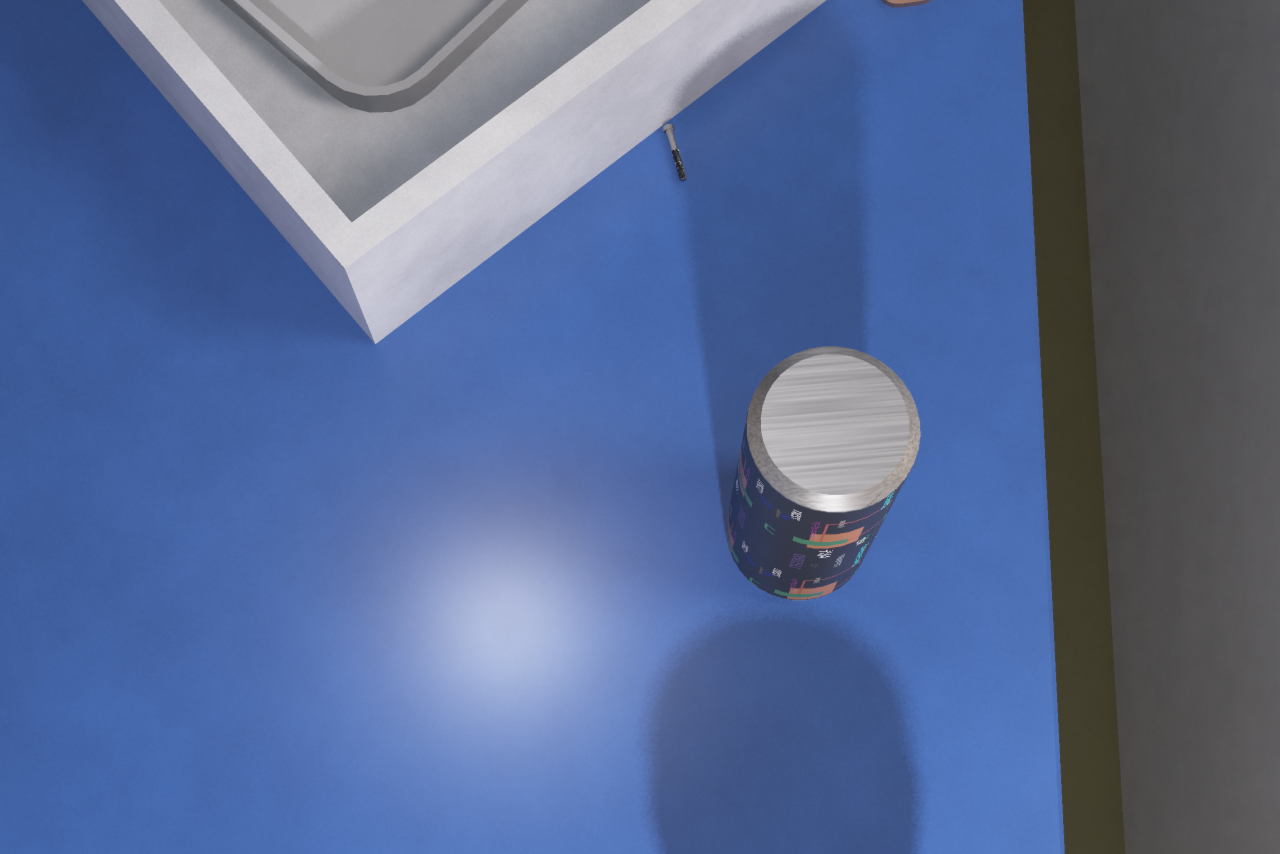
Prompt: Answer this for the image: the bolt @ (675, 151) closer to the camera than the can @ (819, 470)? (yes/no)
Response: no

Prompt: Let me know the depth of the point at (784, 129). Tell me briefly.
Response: That's 71 cm.

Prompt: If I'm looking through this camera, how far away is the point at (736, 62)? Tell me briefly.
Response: It's 71 cm away.

